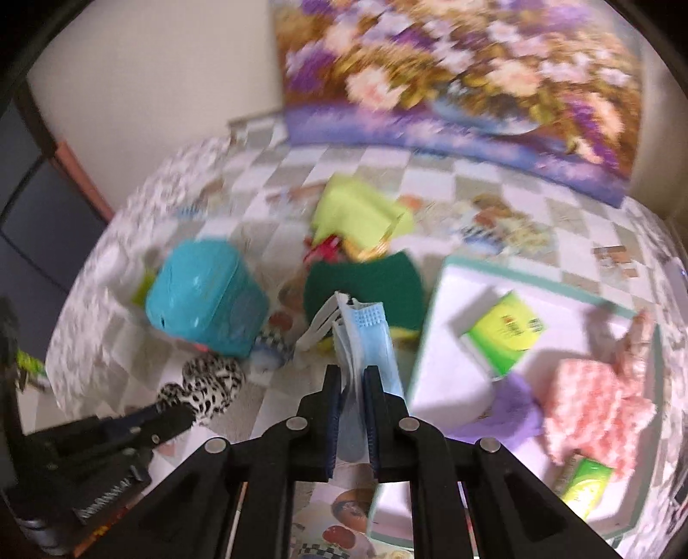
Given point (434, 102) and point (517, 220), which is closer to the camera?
point (517, 220)

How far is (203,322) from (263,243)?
16.1cm

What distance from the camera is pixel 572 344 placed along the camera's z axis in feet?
0.605

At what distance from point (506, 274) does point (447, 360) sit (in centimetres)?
9.5

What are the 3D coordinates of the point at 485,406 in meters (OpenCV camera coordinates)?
(0.109, 0.083, 0.180)

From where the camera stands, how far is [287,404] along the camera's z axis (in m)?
0.210

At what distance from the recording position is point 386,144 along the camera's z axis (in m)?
0.351

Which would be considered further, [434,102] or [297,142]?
[297,142]

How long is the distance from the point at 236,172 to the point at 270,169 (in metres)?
0.076

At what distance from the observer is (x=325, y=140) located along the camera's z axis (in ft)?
1.231

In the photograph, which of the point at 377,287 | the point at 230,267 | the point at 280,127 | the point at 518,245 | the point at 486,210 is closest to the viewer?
the point at 230,267

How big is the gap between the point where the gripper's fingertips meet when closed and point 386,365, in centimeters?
1.9

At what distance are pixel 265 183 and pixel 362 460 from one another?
38.0 cm

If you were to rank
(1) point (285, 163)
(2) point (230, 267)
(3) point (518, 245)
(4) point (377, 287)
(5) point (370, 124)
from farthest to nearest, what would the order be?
(1) point (285, 163)
(5) point (370, 124)
(3) point (518, 245)
(4) point (377, 287)
(2) point (230, 267)

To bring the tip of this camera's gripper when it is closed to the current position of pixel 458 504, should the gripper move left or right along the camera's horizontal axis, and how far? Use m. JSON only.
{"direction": "right", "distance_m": 0.024}

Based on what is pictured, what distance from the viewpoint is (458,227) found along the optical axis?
0.265 meters

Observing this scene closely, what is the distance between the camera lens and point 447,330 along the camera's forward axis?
214 millimetres

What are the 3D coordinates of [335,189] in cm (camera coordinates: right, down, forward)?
(-1.3, -11.5, 25.1)

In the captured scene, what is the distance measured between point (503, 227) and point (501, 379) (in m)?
0.178

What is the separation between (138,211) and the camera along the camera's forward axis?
42.8cm

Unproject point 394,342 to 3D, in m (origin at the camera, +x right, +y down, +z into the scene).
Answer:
(0.039, 0.033, 0.219)

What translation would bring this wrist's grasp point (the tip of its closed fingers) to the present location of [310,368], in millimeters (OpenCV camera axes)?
(-34, 20, 92)

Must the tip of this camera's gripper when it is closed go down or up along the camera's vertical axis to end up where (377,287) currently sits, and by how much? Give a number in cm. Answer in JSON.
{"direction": "up", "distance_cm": 4.9}

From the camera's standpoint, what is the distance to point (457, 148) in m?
0.319

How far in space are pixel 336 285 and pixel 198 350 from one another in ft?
0.538

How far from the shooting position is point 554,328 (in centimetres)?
19.5

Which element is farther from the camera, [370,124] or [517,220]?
[370,124]
